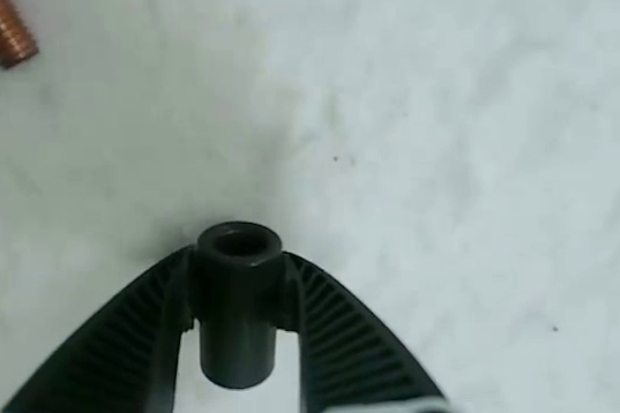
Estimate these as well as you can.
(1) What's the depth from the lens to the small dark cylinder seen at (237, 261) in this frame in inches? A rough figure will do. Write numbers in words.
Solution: five inches
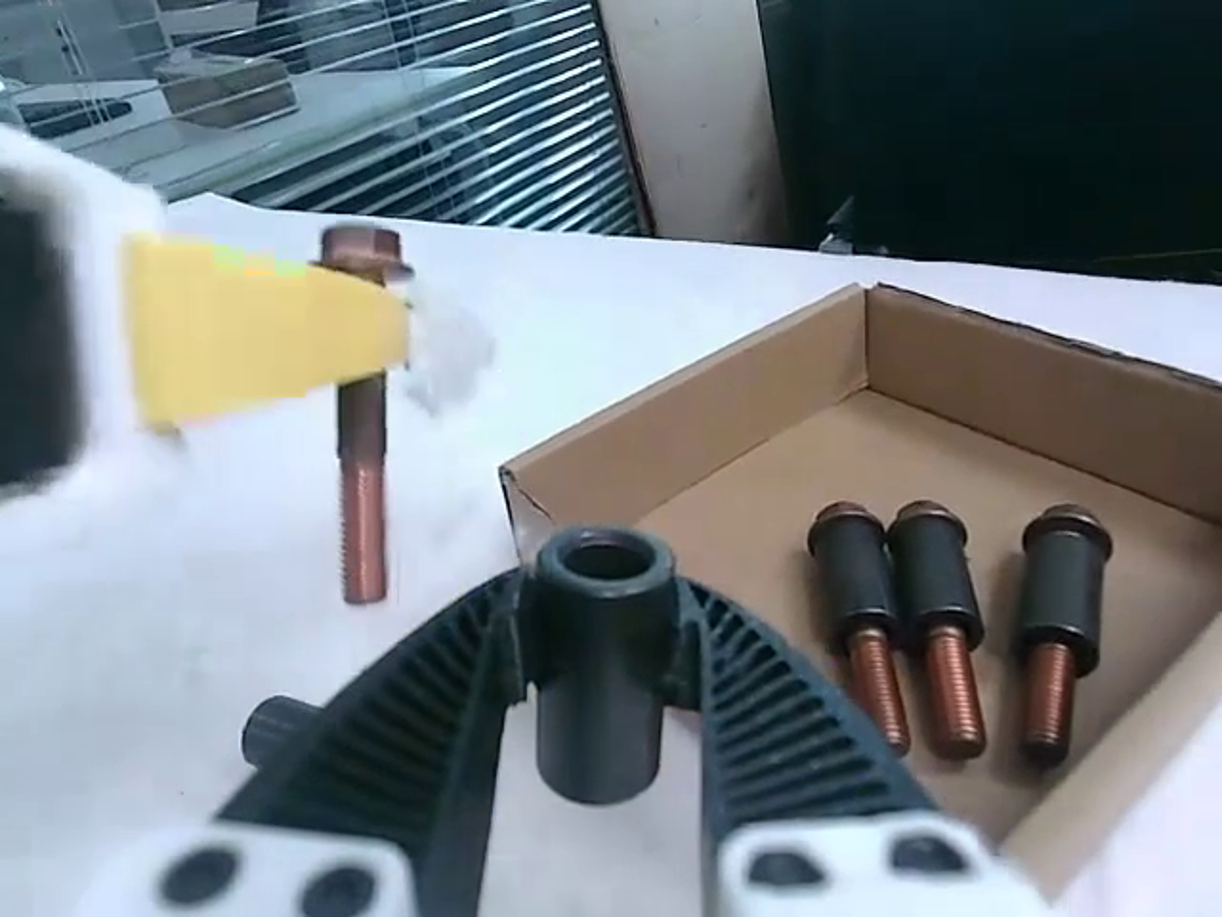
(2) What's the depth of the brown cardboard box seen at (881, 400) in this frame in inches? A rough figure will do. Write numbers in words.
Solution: twelve inches
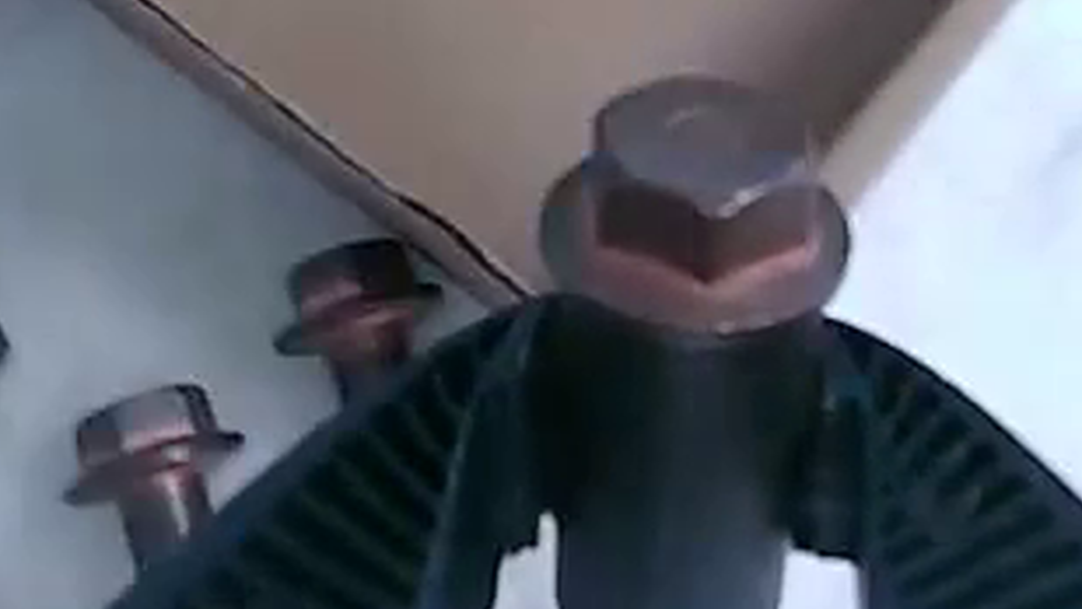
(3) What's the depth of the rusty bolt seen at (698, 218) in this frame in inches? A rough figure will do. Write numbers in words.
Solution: four inches
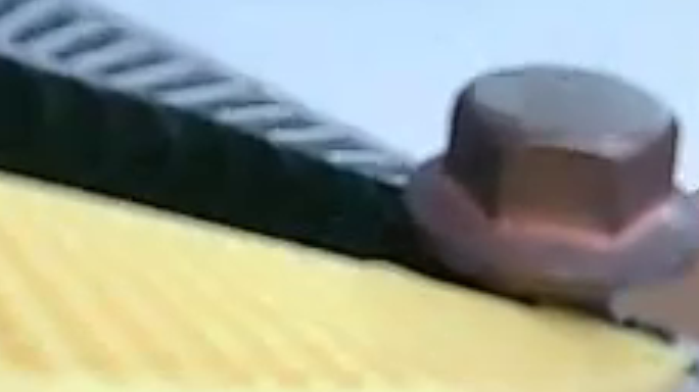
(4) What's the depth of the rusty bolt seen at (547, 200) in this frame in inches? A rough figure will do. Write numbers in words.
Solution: three inches
